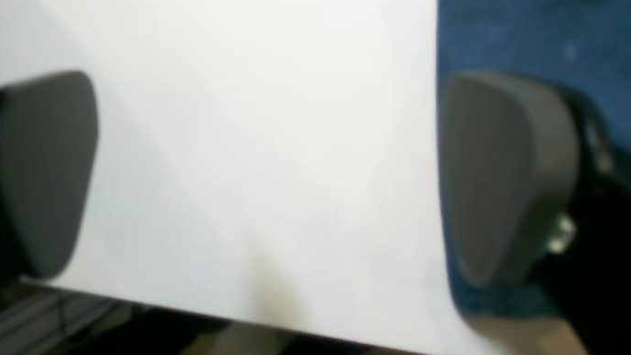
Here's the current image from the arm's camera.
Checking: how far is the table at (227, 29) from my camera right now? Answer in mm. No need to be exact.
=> 218 mm from the camera.
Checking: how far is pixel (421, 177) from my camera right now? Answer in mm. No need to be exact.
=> 200 mm from the camera.
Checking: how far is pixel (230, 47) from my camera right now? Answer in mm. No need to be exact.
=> 219 mm from the camera.
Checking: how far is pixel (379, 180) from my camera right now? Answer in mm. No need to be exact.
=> 207 mm from the camera.
